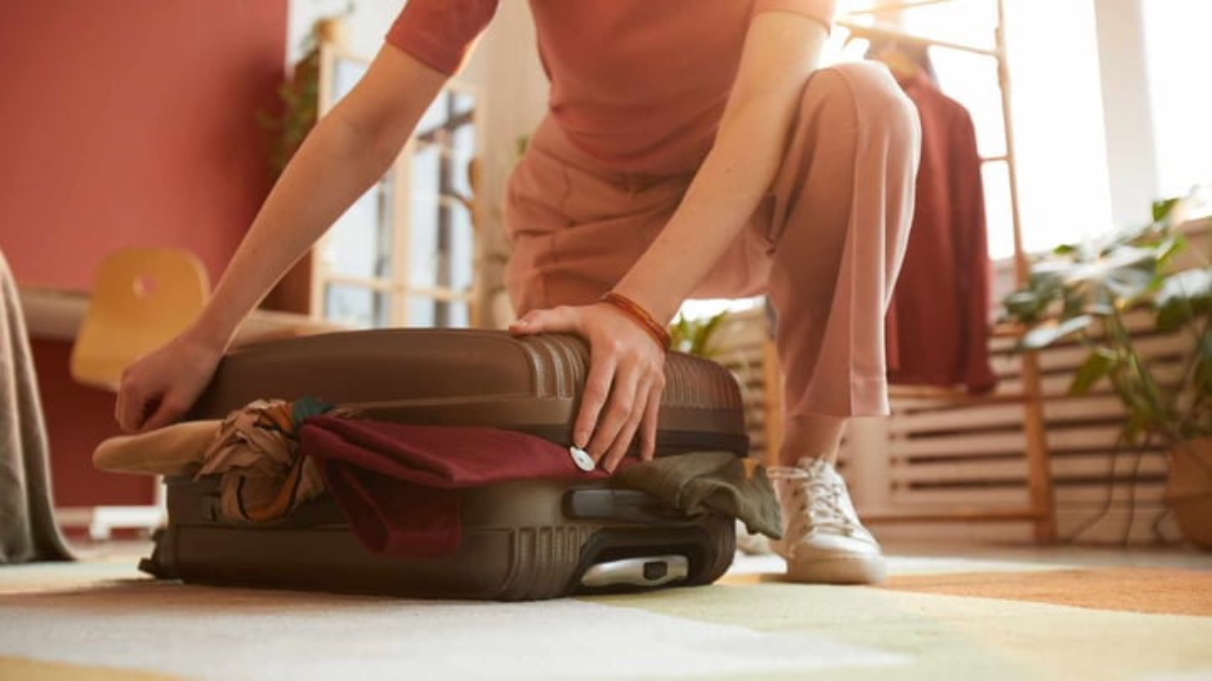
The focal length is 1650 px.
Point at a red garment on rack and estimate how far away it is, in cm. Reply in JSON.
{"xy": [943, 256], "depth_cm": 332.4}
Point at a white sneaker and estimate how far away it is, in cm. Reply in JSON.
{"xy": [822, 527], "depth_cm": 179.8}
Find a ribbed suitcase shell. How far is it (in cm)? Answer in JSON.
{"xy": [491, 516], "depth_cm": 149.5}
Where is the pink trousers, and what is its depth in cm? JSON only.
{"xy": [774, 253], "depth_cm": 191.0}
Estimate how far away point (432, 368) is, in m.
1.550
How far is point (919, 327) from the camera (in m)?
3.317
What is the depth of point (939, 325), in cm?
331.3
